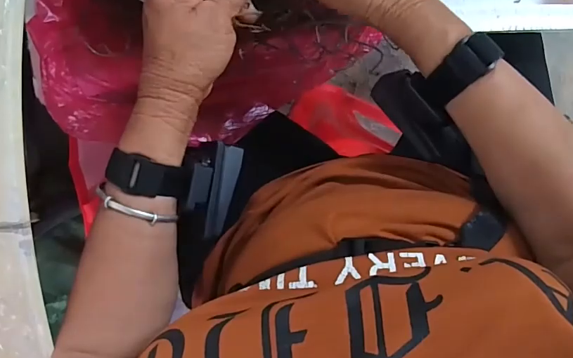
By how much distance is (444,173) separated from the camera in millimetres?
313

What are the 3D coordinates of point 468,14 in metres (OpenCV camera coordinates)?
(0.166, -0.157, 0.355)

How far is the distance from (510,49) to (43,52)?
47.6 centimetres

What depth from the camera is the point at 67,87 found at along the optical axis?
36.8cm

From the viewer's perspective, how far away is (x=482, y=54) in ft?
0.79

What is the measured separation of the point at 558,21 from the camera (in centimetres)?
34.2

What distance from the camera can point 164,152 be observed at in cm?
27.7

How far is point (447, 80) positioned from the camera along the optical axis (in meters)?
0.27

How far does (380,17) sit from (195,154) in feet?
0.52

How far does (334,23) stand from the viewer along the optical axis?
35.2 cm

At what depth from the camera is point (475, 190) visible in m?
0.30

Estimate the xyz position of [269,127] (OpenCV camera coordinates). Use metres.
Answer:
(-0.018, -0.055, 0.456)

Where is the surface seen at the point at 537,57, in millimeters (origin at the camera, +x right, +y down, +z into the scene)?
(286, -149, 424)

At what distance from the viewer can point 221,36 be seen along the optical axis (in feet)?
0.90
